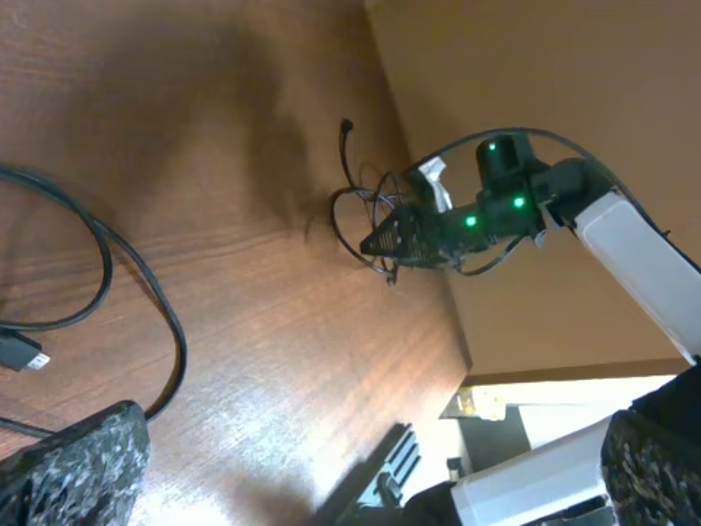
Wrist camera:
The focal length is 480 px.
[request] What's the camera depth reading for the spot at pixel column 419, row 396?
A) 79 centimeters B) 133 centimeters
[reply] A
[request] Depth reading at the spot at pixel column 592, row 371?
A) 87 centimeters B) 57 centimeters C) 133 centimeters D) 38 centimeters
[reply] A
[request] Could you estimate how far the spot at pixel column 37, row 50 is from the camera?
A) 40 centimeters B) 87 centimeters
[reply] A
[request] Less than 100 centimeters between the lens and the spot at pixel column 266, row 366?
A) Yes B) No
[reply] A
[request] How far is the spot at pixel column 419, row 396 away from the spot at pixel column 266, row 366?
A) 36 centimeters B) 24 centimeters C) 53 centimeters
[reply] A
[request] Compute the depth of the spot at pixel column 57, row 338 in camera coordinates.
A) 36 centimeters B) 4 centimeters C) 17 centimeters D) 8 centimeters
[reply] A
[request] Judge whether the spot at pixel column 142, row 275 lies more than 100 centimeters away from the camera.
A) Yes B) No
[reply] B
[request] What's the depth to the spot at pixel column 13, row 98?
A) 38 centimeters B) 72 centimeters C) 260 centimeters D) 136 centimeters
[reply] A
